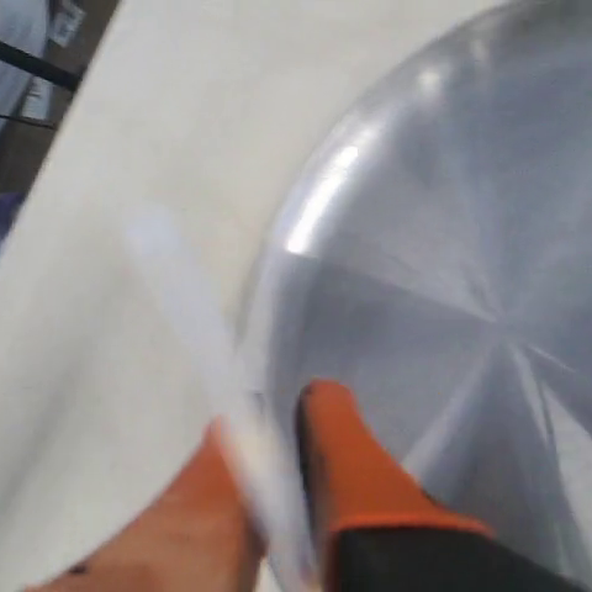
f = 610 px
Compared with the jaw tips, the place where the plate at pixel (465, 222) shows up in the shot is higher.
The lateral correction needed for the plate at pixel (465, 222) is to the right.
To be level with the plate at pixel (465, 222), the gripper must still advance 5.0 inches.
